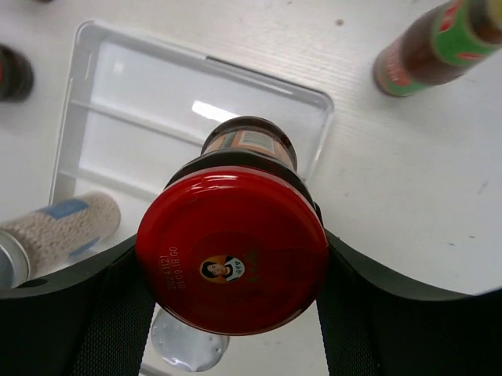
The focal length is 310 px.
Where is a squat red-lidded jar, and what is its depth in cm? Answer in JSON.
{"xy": [232, 243], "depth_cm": 9.9}
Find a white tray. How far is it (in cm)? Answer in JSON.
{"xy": [147, 98], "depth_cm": 34.5}
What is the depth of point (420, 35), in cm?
20.5
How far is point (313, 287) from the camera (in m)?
0.106
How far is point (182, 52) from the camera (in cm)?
29.7
